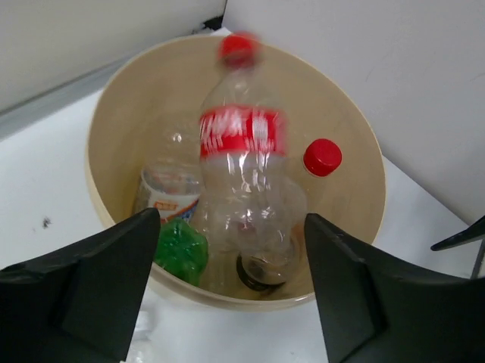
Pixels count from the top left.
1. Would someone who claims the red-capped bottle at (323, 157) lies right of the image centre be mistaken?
no
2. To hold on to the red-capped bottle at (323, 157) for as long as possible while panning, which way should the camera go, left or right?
right
